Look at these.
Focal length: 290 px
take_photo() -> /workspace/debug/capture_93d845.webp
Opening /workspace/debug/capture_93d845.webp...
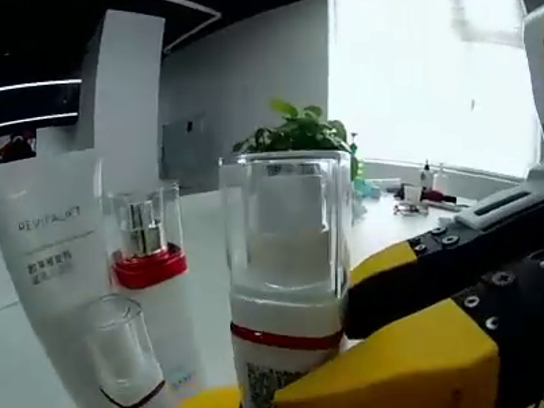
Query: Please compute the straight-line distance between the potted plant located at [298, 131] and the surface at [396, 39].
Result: about 191.8cm
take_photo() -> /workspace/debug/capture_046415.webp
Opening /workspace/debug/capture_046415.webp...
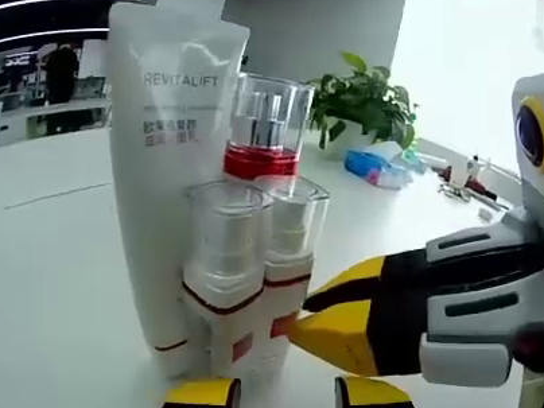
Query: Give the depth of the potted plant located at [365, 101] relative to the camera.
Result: about 76.5cm
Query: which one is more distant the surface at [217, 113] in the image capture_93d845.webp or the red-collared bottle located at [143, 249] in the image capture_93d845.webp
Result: the surface at [217, 113] in the image capture_93d845.webp
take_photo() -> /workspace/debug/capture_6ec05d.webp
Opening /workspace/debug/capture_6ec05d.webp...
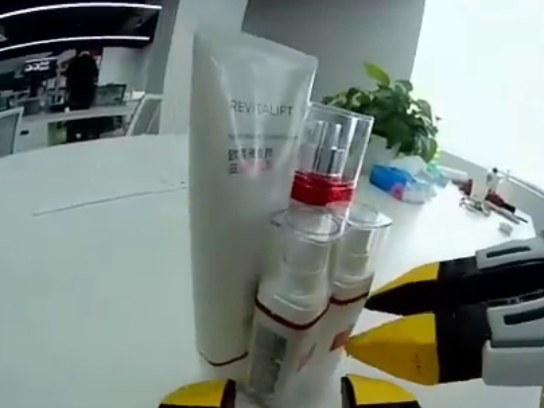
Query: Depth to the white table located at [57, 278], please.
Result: about 21.5cm
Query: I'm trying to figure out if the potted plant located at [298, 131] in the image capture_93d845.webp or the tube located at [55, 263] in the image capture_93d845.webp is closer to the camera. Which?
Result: the tube
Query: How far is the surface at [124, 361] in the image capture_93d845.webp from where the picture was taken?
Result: about 9.2cm
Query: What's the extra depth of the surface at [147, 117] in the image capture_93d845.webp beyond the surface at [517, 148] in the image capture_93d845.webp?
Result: about 120.4cm
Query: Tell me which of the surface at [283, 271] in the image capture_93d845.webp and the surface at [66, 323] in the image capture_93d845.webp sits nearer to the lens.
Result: the surface at [283, 271] in the image capture_93d845.webp
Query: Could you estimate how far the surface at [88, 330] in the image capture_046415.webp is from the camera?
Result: about 16.1cm
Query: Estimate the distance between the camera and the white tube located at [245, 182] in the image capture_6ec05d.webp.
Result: about 10.6cm
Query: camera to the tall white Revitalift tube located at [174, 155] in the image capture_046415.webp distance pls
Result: about 10.1cm
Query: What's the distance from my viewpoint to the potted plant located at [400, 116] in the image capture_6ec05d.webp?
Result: about 76.1cm
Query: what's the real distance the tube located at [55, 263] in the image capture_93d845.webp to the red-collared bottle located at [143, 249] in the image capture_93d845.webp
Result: about 4.8cm
